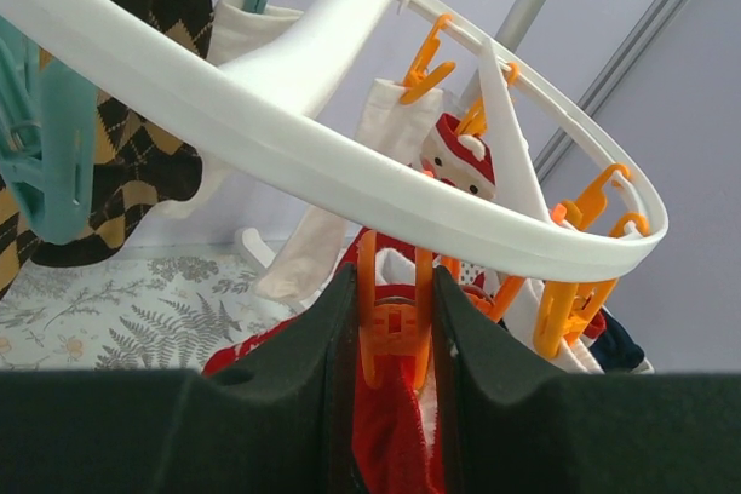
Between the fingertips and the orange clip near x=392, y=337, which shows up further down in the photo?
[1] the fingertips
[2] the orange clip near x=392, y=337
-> [2] the orange clip near x=392, y=337
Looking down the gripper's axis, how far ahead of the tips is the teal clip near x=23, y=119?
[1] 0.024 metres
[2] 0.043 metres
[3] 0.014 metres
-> [2] 0.043 metres
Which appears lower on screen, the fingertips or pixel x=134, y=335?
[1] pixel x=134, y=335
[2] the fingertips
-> [1] pixel x=134, y=335
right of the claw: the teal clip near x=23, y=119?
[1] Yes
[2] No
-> [2] No
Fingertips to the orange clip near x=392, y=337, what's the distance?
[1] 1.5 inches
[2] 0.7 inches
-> [2] 0.7 inches
